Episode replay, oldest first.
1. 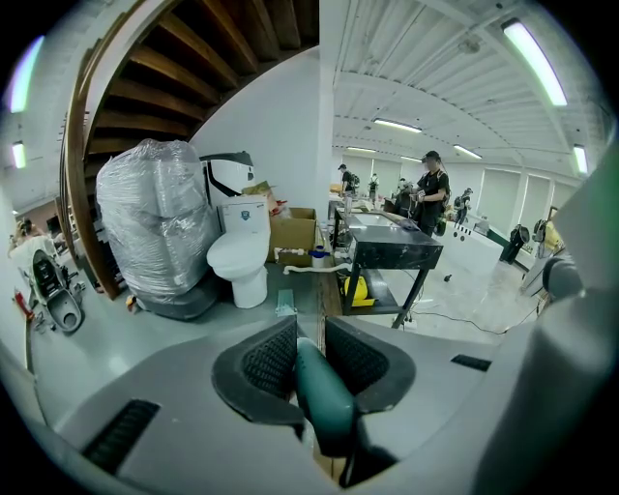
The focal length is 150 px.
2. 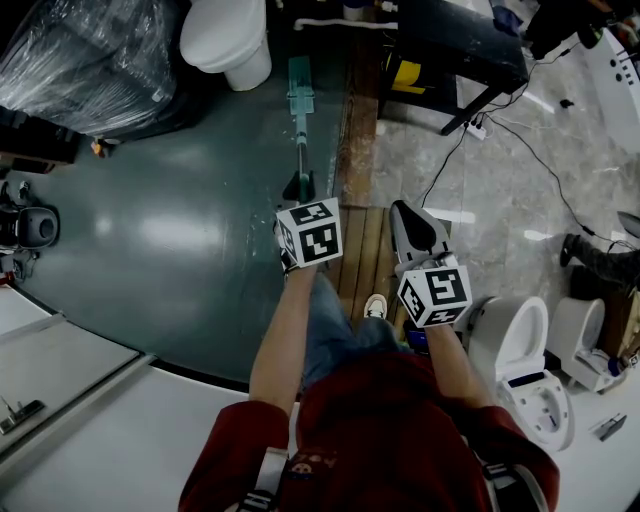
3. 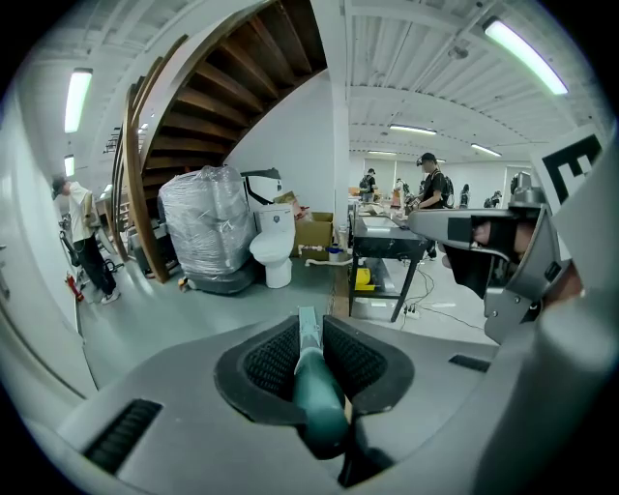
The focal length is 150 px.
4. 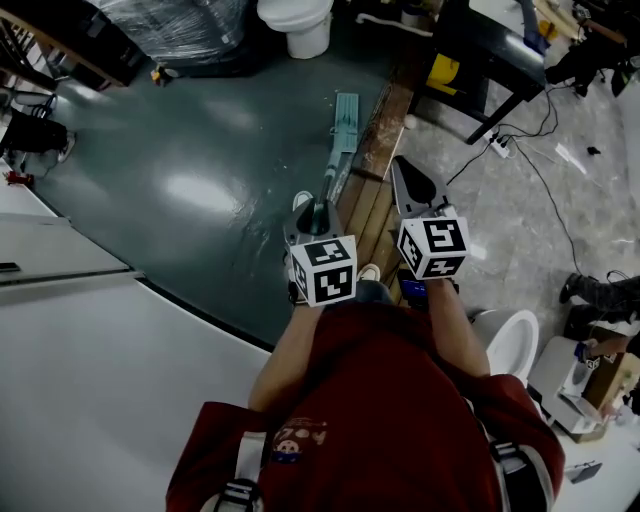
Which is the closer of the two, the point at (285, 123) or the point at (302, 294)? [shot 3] The point at (302, 294)
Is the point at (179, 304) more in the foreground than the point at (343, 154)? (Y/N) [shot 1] Y
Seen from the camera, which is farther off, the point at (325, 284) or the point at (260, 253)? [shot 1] The point at (325, 284)
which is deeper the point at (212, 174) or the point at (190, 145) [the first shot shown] The point at (212, 174)
